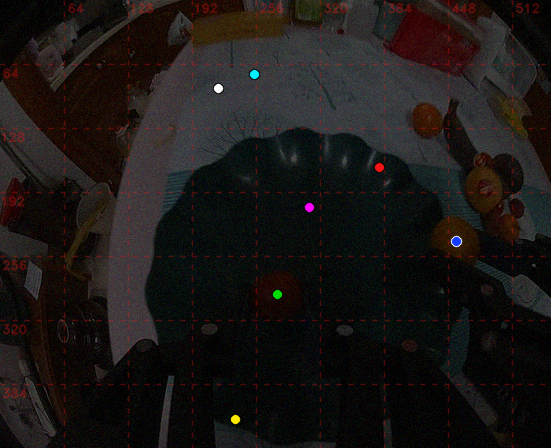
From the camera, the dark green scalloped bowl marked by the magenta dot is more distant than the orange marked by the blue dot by 80 mm.
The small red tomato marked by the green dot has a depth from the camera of 102 mm.
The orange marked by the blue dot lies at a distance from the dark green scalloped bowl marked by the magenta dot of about 108 mm.
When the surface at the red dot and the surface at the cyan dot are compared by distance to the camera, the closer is the surface at the red dot.
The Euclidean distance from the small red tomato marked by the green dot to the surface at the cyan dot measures 284 mm.
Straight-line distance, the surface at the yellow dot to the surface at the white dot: 338 mm.
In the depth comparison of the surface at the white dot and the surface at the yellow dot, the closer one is the surface at the yellow dot.
